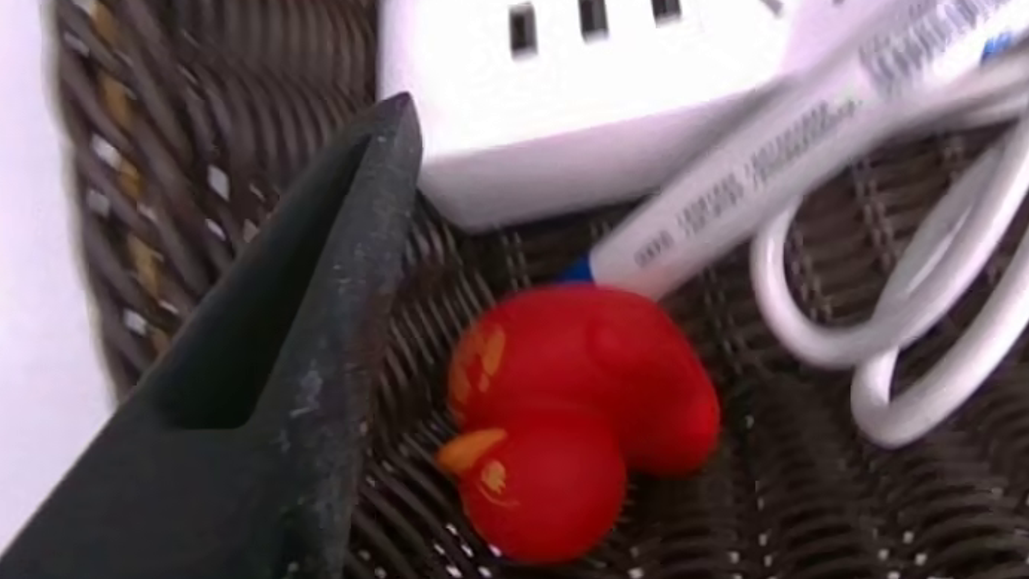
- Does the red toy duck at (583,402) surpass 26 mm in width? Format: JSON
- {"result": true}
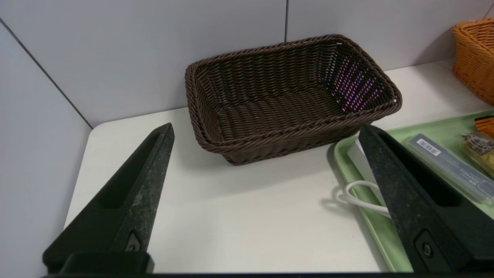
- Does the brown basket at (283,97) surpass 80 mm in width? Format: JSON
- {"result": true}
